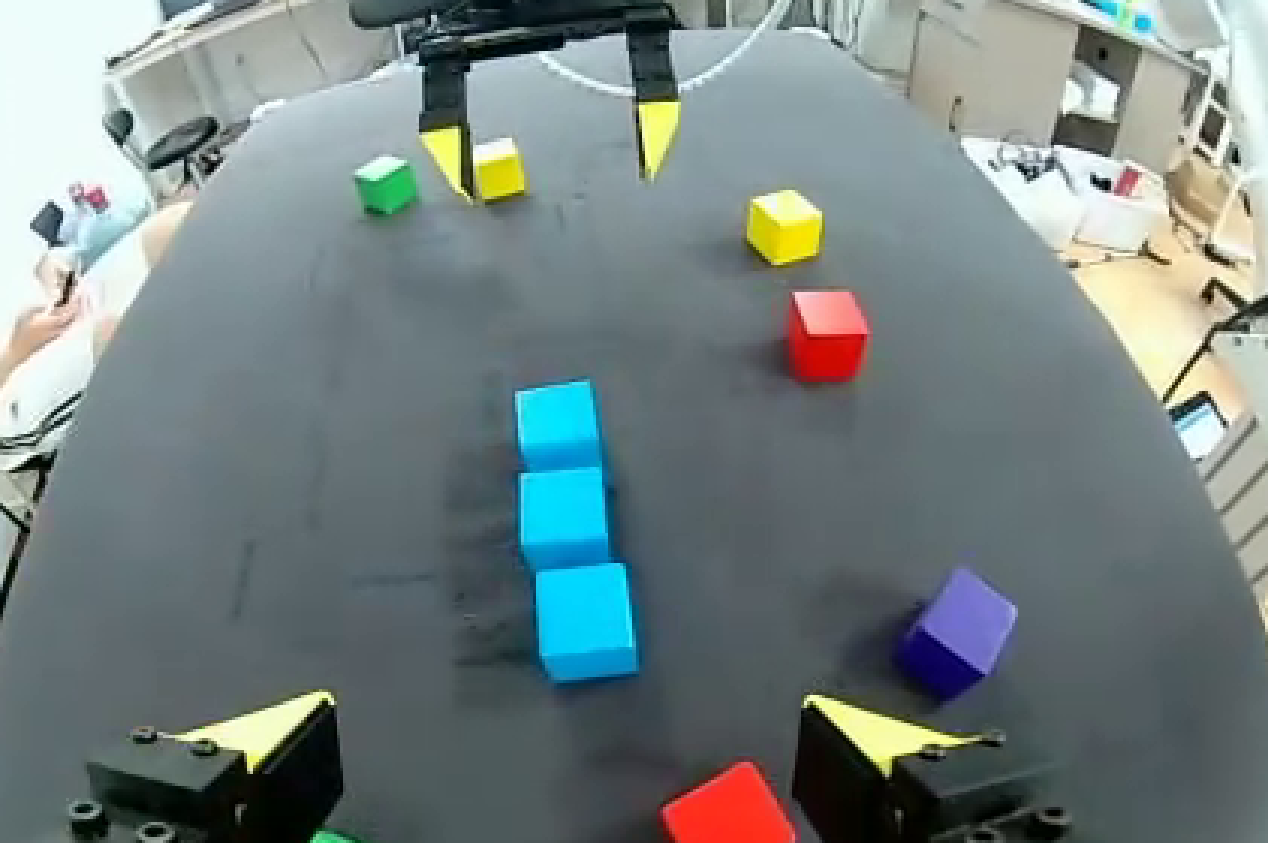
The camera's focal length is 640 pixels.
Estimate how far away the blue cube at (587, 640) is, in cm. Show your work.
Real size ≈ 3.7 cm
Edge pixels: (578, 569), (592, 680)
Size in pixels = √((592 - 578)² + (680 - 569)²) = 112 px
Depth = focal length · real size / size in pixels = 640 · 3.7 / 112 = 21.1 cm
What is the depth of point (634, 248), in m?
0.35
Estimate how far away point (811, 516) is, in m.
0.24
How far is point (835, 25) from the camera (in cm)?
193.0
